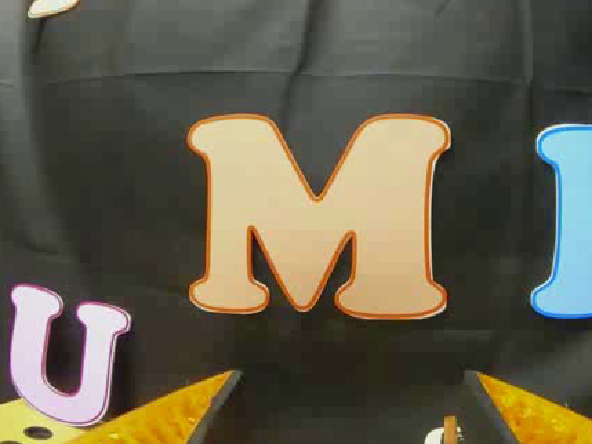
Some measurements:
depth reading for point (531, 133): 22 inches
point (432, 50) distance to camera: 23 inches
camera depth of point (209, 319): 27 inches
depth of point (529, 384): 21 inches
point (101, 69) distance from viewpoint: 27 inches
